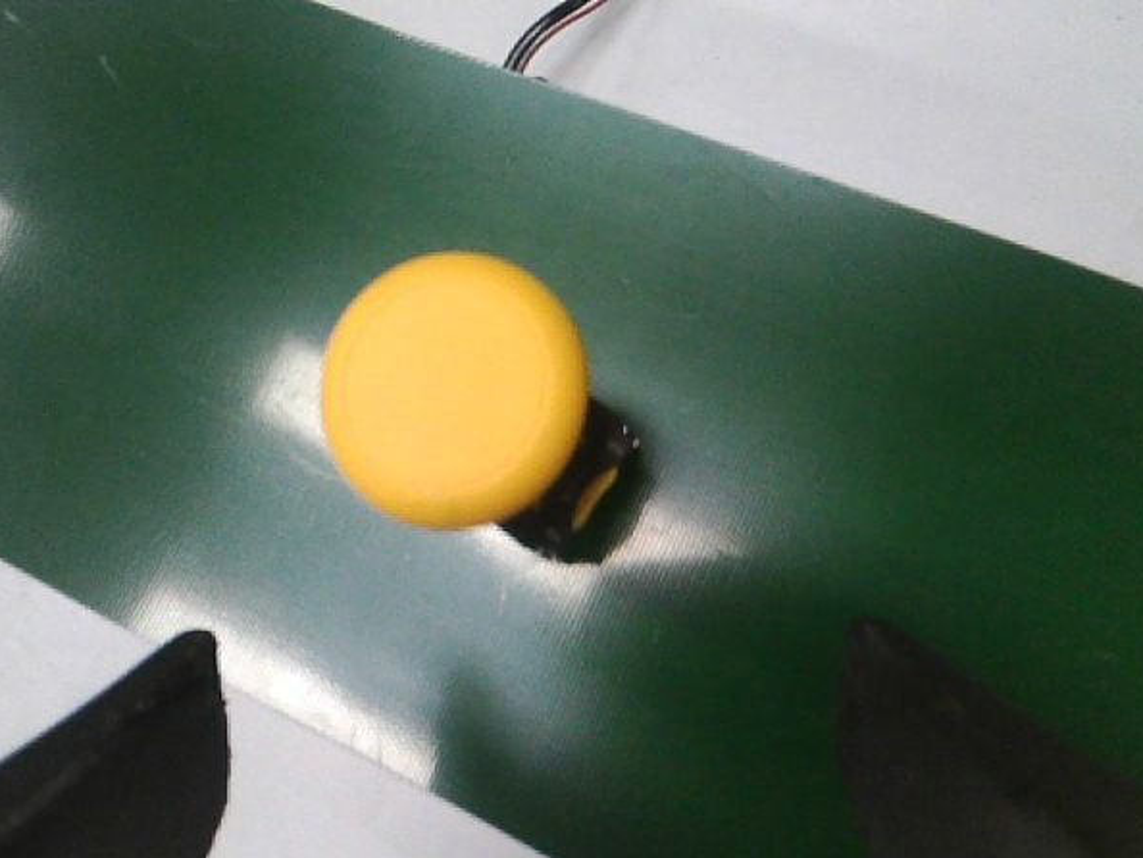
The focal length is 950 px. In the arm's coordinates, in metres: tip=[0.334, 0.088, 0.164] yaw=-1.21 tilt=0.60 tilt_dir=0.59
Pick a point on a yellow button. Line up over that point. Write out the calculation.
Yellow button: pixel (455, 385)
Where the gripper would land: (610, 680)
Gap right in the picture: about -0.011 m
Gap up in the picture: about 0.039 m
Picture right, in the arm's axes = (cos(yaw), sin(yaw)) = (cos(-1.21), sin(-1.21)) = (0.353, -0.936)
Picture up, in the arm's axes = (-sin(yaw), cos(yaw)) = (0.936, 0.353)
Move = gap right * picture right + gap up * picture up = -0.011 * (0.353, -0.936) + 0.039 * (0.936, 0.353) = (0.033, 0.024) m
Goal = tip + move = (0.334, 0.088) + (0.033, 0.024) = (0.367, 0.112) m
Distance to move = sqrt(0.033^2 + 0.024^2) = 0.041 m
Lined up already (within 0.02 m)? 0.041 >= 0.02, so no
